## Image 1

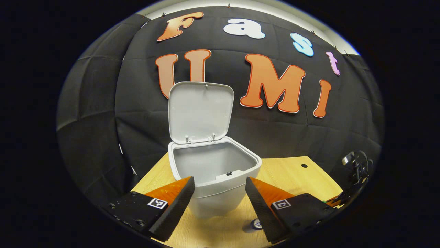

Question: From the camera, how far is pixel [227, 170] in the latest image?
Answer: About 46.4cm.

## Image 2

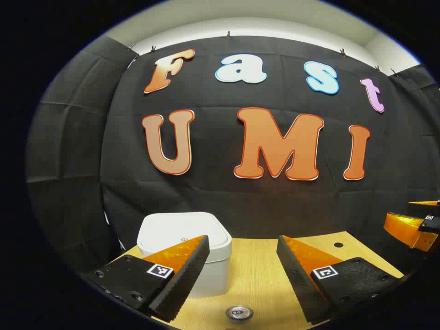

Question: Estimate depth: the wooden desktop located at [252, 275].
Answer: It's roughly 41.4cm from the lens.

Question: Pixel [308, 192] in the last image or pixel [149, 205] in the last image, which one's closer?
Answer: That's pixel [308, 192] in the last image.

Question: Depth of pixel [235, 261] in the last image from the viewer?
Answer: I'd estimate 52.0cm.

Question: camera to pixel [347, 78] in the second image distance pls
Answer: It's roughly 40.5cm from the lens.

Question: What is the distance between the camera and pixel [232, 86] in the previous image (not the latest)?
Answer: Approximately 50.7cm.

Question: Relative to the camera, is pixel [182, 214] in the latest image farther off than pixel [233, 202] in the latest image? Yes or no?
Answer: no

